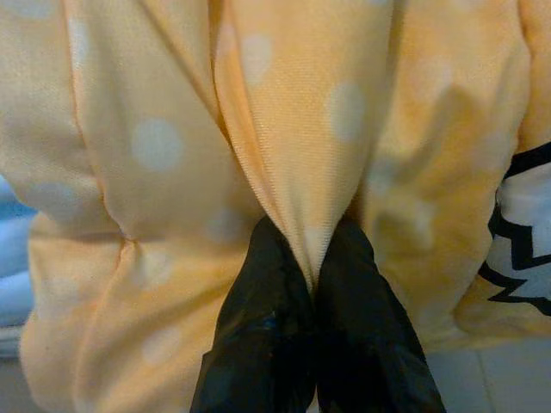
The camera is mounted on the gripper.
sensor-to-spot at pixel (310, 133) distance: 7.2 cm
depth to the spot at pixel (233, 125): 8.1 cm
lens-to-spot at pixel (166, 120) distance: 8.2 cm
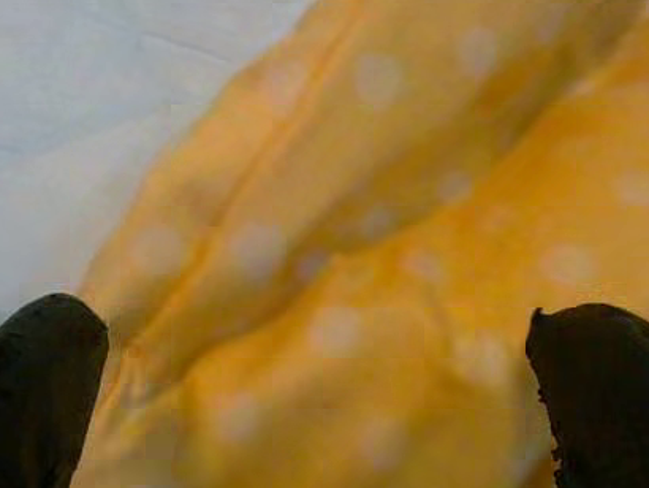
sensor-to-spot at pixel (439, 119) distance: 13.5 cm
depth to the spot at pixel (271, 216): 12.2 cm
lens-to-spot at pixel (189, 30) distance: 21.6 cm
